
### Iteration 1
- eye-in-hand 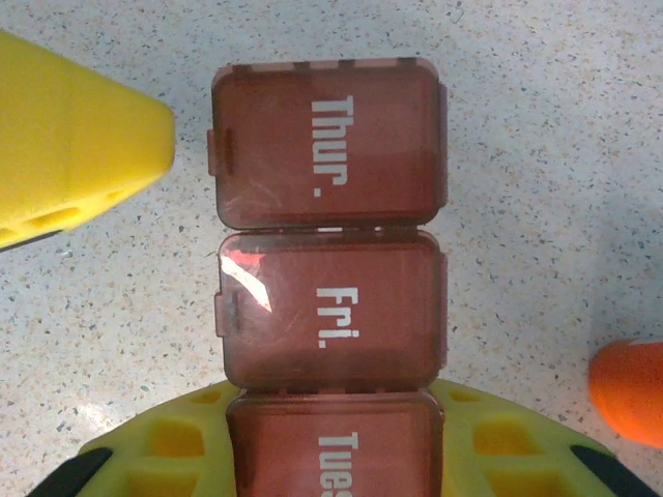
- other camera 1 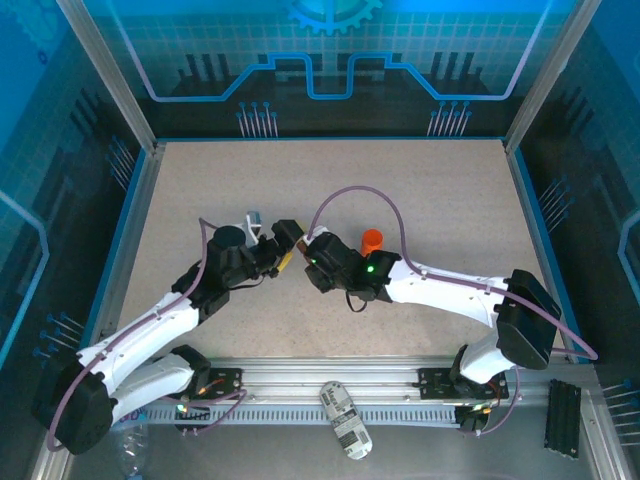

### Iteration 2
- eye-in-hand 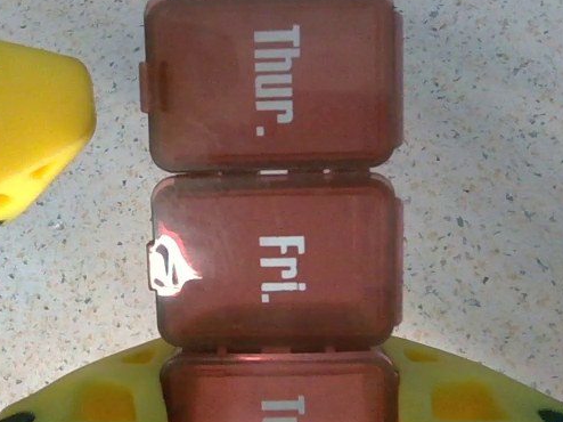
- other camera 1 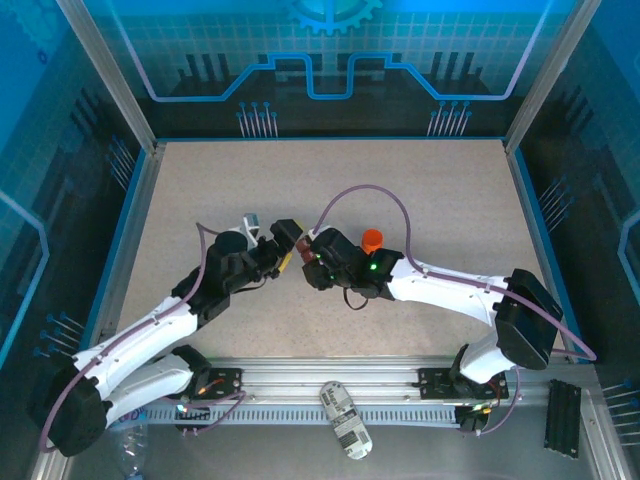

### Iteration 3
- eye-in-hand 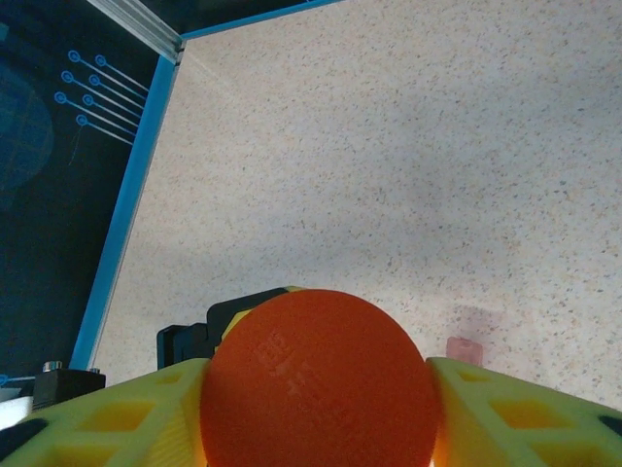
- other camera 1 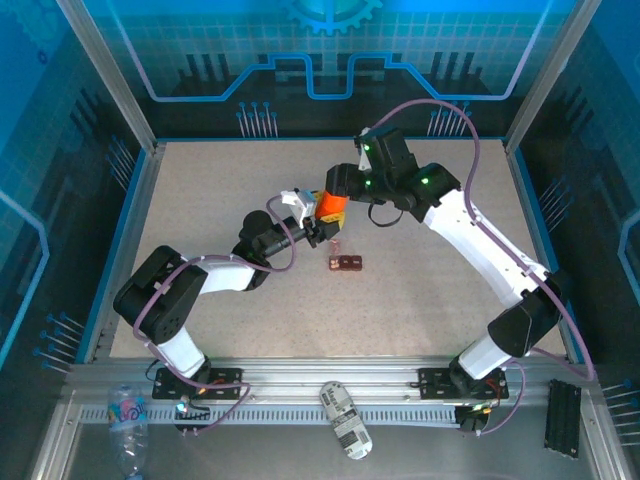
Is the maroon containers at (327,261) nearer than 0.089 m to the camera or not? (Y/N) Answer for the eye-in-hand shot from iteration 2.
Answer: Y
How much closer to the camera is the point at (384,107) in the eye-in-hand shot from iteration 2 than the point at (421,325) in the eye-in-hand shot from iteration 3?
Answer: 0.298 m
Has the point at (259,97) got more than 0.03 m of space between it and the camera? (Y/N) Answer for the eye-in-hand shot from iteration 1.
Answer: Y
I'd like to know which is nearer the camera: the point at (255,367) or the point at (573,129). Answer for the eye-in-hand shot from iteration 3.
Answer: The point at (255,367)
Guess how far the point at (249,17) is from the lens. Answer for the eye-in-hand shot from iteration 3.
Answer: 0.625 m
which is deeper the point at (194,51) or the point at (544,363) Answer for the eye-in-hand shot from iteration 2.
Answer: The point at (544,363)
